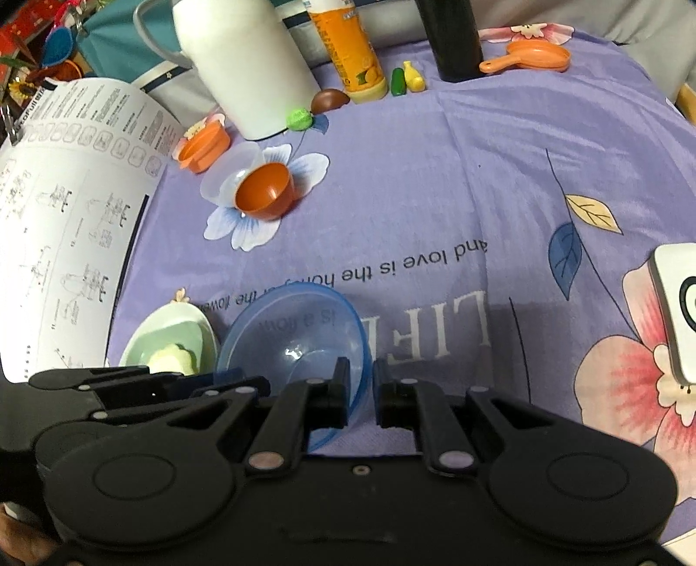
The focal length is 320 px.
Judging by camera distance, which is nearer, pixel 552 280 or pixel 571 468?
pixel 571 468

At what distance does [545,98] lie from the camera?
0.270 metres

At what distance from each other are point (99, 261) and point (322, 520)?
55.9 cm

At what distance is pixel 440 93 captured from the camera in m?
0.328

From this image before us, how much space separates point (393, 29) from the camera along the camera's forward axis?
0.365 meters

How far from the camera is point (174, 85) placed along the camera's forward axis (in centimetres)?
49.2

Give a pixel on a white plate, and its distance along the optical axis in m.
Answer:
(142, 337), 0.300 m

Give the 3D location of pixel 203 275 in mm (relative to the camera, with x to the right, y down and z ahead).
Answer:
(-174, -13, 329)

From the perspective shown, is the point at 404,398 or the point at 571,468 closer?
the point at 571,468

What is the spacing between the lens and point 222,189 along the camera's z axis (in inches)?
15.67

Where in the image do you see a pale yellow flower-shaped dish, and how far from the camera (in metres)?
(170, 361), 0.270 metres

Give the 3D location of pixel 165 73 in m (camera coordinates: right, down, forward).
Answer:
(-0.405, -0.446, 0.471)

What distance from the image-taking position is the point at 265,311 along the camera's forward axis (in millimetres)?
183

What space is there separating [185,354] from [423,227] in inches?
9.53

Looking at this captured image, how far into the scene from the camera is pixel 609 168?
0.209 meters

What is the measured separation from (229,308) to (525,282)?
25.1cm

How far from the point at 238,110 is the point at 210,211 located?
6.00 inches

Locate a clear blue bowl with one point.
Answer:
(300, 330)

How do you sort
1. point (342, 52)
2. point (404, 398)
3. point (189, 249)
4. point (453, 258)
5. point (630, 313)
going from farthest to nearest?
point (189, 249) → point (342, 52) → point (453, 258) → point (630, 313) → point (404, 398)

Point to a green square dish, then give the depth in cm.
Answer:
[180,335], 28.1 cm

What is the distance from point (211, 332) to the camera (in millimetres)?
255

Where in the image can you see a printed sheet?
[65,217]

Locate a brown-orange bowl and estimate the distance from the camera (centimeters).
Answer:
(263, 191), 32.4 centimeters
